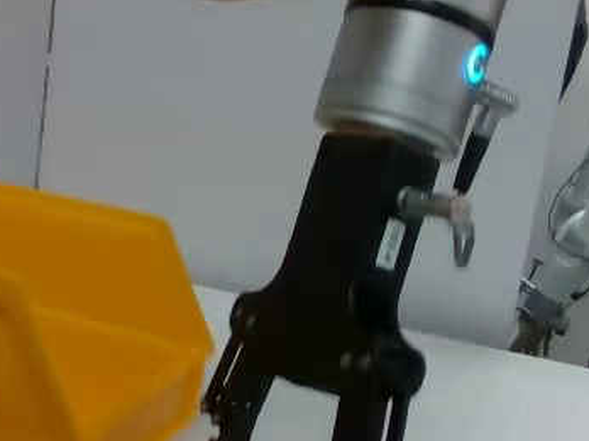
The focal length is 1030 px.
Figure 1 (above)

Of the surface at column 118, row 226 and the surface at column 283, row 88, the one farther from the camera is the surface at column 283, row 88.
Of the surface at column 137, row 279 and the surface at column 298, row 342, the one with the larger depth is the surface at column 137, row 279.
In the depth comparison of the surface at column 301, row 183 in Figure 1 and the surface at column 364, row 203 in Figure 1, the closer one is the surface at column 364, row 203 in Figure 1.
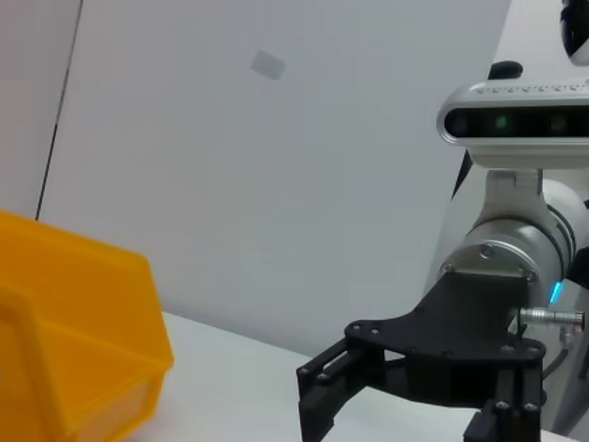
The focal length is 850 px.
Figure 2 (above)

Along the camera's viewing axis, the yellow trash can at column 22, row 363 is 0.41 metres out.
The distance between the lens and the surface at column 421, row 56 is 0.80 metres.
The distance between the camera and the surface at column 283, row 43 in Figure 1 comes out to 0.79 metres.
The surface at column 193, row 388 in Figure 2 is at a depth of 0.66 metres.
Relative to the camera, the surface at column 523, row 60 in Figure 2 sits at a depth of 2.38 metres.
